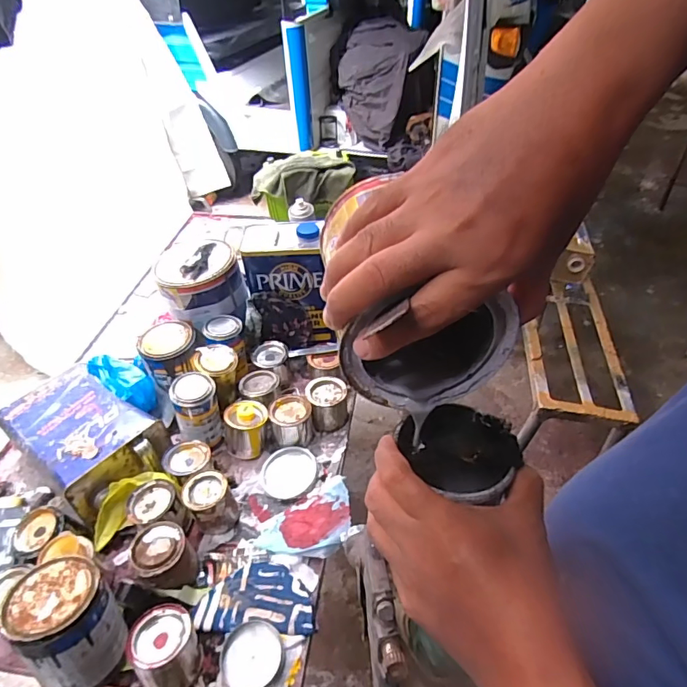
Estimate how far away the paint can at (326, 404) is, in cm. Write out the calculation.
Endpoints: (326, 376), (326, 433)
Real span ~ 10.3 cm
Span in the image = 433 - 376 = 57 px
Focal length ~ 480 px
Distance from the camera = focal length * real span / span in the image = 480 * 10.3 / 57 = 86.7 cm
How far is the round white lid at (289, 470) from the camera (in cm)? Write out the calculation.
Endpoints: (260, 473), (318, 473)
Real span ~ 9.7 cm
Span in the image = 318 - 260 = 58 px
Distance from the camera = focal length * real span / span in the image = 480 * 9.7 / 58 = 80.3 cm
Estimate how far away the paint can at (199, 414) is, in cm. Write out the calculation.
Endpoints: (197, 371), (210, 448)
Real span ~ 13.3 cm
Span in the image = sqrt((210 - 197)**2 + (448 - 371)**2) = 78 px
Distance from the camera = focal length * real span / span in the image = 480 * 13.3 / 78 = 81.8 cm
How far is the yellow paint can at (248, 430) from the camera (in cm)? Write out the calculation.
Endpoints: (245, 400), (245, 461)
Real span ~ 10.7 cm
Span in the image = 461 - 400 = 61 px
Distance from the camera = focal length * real span / span in the image = 480 * 10.7 / 61 = 84.2 cm
